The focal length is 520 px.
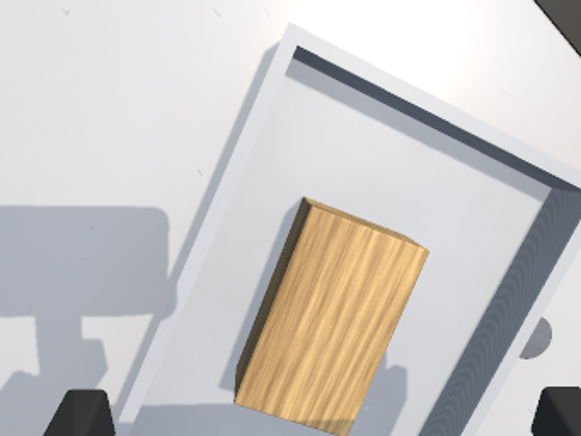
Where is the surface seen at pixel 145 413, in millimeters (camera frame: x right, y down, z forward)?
(-64, 86, 226)

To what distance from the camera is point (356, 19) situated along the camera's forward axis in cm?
21.0

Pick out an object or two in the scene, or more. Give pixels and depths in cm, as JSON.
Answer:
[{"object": "tray", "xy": [431, 378], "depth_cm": 23.4}, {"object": "block", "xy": [326, 319], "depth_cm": 19.1}, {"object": "coin", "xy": [537, 339], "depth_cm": 23.6}]

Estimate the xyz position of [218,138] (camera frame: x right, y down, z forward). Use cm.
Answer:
(-2.9, -3.2, 21.4)

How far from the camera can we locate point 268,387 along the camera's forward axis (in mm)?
194

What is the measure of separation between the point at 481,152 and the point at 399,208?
0.135 feet

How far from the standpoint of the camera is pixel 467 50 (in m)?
0.215

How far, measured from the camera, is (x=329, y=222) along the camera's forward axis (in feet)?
0.610

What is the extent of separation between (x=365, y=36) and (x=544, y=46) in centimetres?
7.5

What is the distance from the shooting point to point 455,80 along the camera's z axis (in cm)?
21.7

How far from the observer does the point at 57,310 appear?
220 millimetres

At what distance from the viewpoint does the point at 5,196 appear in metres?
0.211

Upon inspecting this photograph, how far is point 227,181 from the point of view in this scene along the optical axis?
18.5cm

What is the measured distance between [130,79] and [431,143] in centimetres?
12.3
